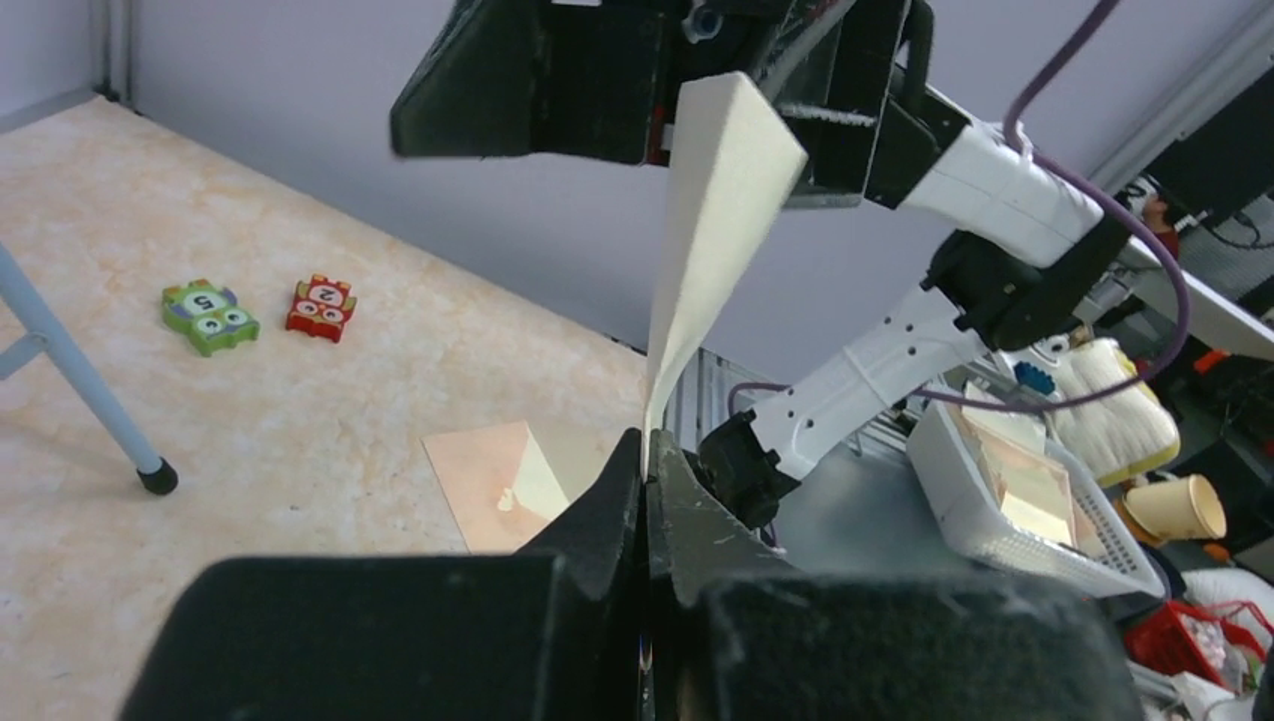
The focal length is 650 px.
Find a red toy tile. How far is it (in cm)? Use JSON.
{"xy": [320, 305], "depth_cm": 61.8}
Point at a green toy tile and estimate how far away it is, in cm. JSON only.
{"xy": [209, 314], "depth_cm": 55.1}
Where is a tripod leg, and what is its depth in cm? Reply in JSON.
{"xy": [77, 377], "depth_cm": 36.5}
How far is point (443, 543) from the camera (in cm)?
53.2
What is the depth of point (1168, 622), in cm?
216.8
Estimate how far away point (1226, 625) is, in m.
2.406
